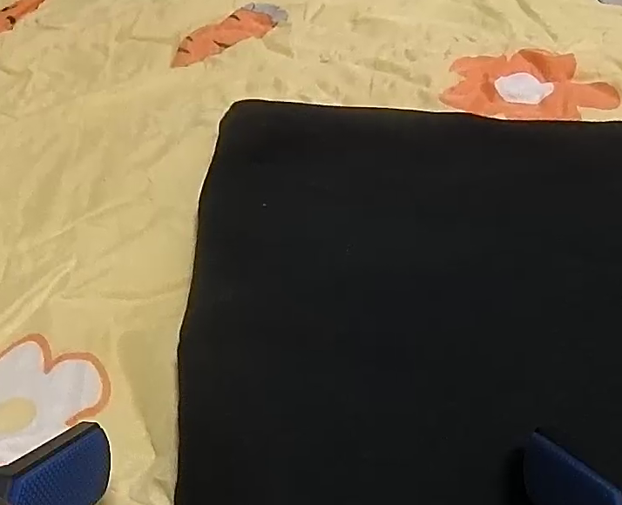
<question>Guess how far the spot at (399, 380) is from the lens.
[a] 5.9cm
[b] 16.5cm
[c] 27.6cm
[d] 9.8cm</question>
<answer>b</answer>
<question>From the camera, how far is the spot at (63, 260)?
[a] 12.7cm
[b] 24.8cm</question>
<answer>b</answer>
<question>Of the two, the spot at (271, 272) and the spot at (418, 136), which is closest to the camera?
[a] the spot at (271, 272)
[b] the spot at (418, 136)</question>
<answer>a</answer>
